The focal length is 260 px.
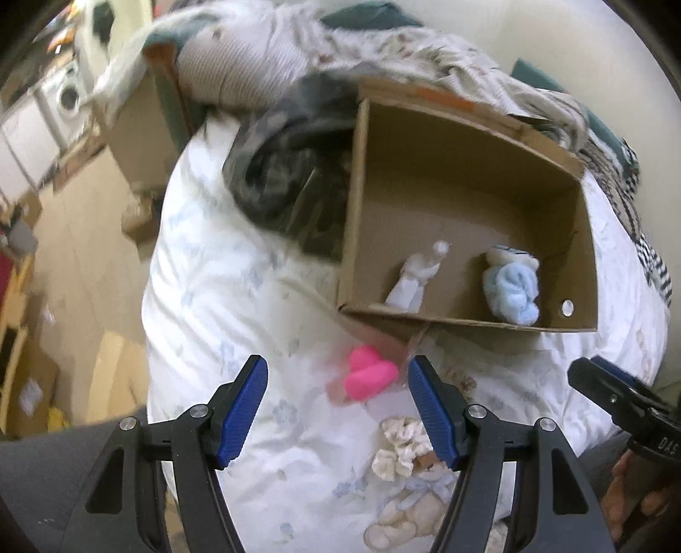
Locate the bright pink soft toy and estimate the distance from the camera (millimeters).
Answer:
(368, 374), 192 millimeters

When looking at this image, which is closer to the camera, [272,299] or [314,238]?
[272,299]

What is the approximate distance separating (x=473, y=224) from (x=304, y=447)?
30.4 cm

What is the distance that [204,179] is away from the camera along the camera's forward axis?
303mm

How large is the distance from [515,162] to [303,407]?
332 millimetres

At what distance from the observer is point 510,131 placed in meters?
0.313

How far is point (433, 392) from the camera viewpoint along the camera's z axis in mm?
87

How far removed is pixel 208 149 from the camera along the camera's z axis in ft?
1.121

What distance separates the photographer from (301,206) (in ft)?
0.858

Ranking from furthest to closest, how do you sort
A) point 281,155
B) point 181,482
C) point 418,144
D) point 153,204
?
1. point 153,204
2. point 281,155
3. point 418,144
4. point 181,482

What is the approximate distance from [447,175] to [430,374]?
0.270m

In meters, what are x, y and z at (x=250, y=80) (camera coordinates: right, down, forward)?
(-0.139, -0.333, 0.301)

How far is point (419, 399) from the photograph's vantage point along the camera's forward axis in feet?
0.323

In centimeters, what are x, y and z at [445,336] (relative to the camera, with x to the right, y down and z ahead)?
(10.8, 4.7, 24.4)

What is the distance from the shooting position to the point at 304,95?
293 mm

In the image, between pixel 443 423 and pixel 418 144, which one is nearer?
pixel 443 423

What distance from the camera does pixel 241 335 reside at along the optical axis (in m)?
0.227

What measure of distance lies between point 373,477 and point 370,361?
4.22 inches
